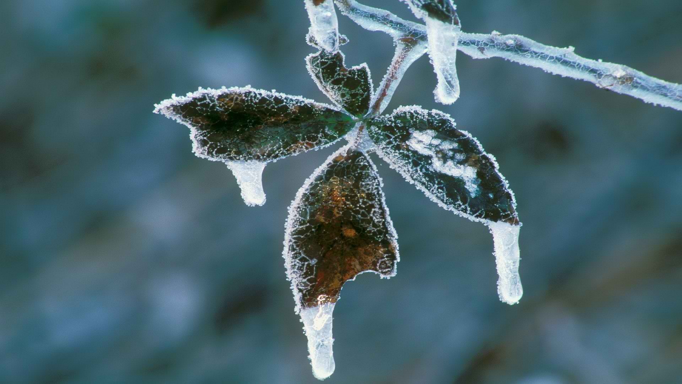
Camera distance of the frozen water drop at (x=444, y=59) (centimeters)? 9.8 centimeters or so.
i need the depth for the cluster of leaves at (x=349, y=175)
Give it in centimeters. I'd estimate 10.8 centimeters.
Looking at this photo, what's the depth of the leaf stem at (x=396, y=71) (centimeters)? It's about 11.0 centimeters away.
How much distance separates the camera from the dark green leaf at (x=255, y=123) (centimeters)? Close to 10.4 centimeters.
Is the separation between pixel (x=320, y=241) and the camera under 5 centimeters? No
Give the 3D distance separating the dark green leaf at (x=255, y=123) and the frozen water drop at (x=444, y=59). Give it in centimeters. Somewhere around 4.0 centimeters.
